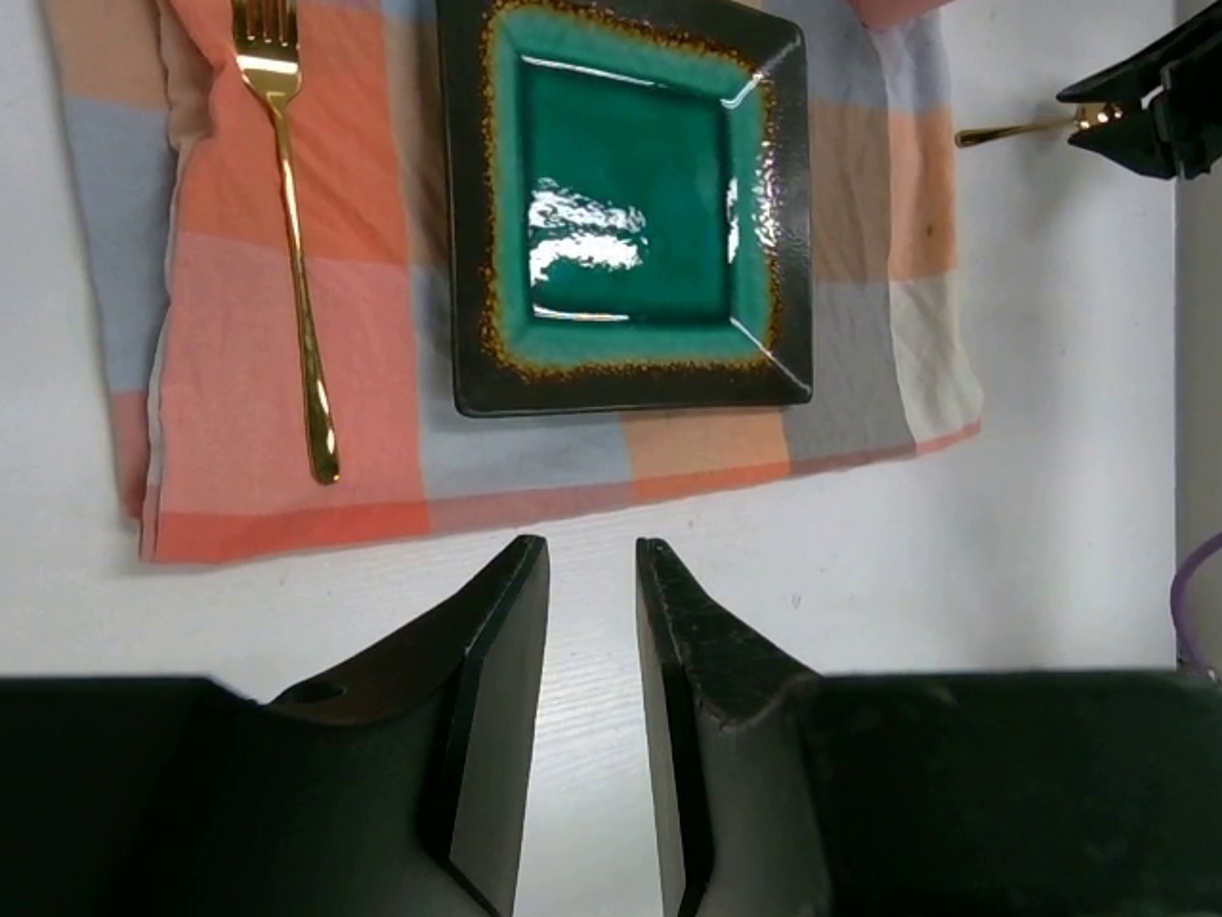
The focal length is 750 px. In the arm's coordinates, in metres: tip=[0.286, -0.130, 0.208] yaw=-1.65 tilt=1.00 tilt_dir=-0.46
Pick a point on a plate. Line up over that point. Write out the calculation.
Plate: pixel (631, 211)
Going straight down, the gripper lands at: (380, 514)
Error right in the image: about 0.120 m
Error up in the image: about 0.147 m
Image right, in the arm's axes = (cos(yaw), sin(yaw)) = (cos(-1.65), sin(-1.65)) = (-0.079, -0.997)
Image up, in the arm's axes = (-sin(yaw), cos(yaw)) = (0.997, -0.079)
Move = error right * image right + error up * image up = 0.120 * (-0.079, -0.997) + 0.147 * (0.997, -0.079) = (0.137, -0.131) m
Target = tip + move = (0.286, -0.130) + (0.137, -0.131) = (0.423, -0.261) m
Length of the move = sqrt(0.137^2 + (-0.131)^2) = 0.190 m
Lined up before moving (within 0.02 m)? 0.190 >= 0.02, so no
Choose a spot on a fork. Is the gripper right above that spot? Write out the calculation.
Fork: pixel (287, 211)
Going straight down, the gripper lands at: (380, 514)
Error right in the image: about -0.038 m
Error up in the image: about 0.120 m
Image right, in the arm's axes = (cos(yaw), sin(yaw)) = (cos(-1.65), sin(-1.65)) = (-0.079, -0.997)
Image up, in the arm's axes = (-sin(yaw), cos(yaw)) = (0.997, -0.079)
Move = error right * image right + error up * image up = -0.038 * (-0.079, -0.997) + 0.120 * (0.997, -0.079) = (0.123, 0.028) m
Target = tip + move = (0.286, -0.130) + (0.123, 0.028) = (0.409, -0.102) m
Length of the move = sqrt(0.123^2 + 0.028^2) = 0.126 m
Lined up (within 0.02 m)? 0.126 >= 0.02, so no
